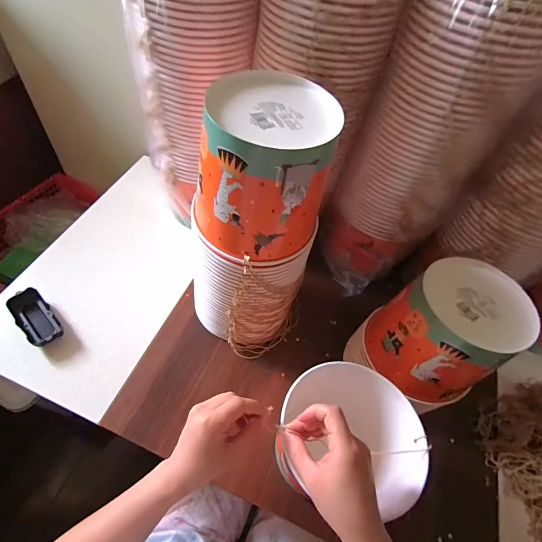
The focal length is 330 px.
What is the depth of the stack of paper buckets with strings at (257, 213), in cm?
44.3
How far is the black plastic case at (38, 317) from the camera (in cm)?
53.3
